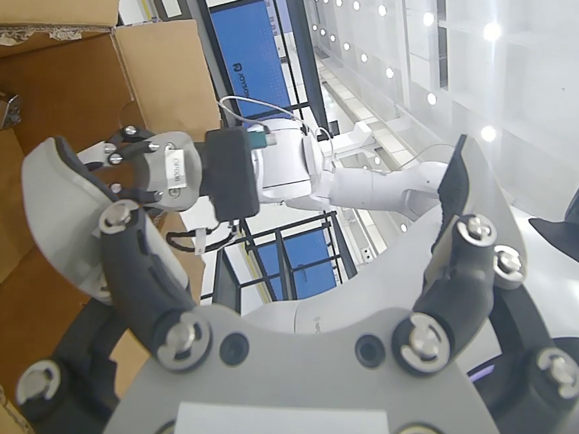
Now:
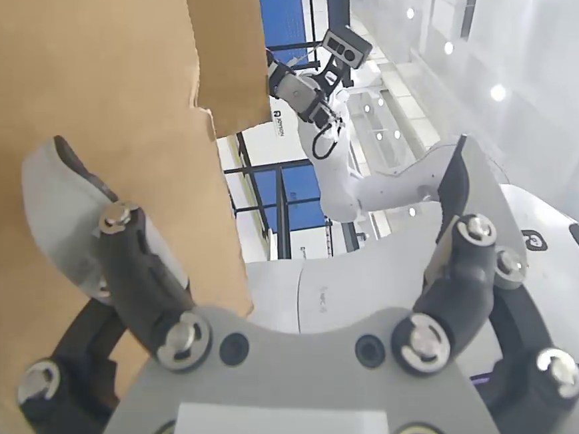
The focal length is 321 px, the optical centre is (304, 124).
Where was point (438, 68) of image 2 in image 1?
[425, 119]
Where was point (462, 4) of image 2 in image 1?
[435, 57]
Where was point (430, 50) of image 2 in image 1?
[414, 103]
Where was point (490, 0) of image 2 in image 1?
[459, 50]
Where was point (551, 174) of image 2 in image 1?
[560, 205]
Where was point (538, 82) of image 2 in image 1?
[523, 117]
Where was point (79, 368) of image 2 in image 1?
on the gripper
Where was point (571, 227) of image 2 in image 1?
[531, 221]
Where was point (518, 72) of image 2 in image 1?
[502, 110]
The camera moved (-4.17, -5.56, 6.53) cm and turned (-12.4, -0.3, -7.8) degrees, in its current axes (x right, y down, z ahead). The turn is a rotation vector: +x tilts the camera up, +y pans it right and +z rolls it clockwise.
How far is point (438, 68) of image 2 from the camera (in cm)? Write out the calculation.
Same point in image 1: (425, 119)
Lens distortion: small
Without the rotation = (425, 119) rotated by (12.4, 0.3, 7.8) degrees = (434, 66)
Disparity in x = 434 - 438 = -4 px, too small to triangulate
Depth by eye ~ 665.9 cm
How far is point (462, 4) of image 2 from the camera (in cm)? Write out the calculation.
Same point in image 1: (435, 57)
Lens distortion: small
Without the rotation = (435, 57) rotated by (12.4, 0.3, 7.8) degrees = (459, 0)
Disparity in y = 0 - 4 = -4 px, too small to triangulate
Depth by eye ~ 589.4 cm
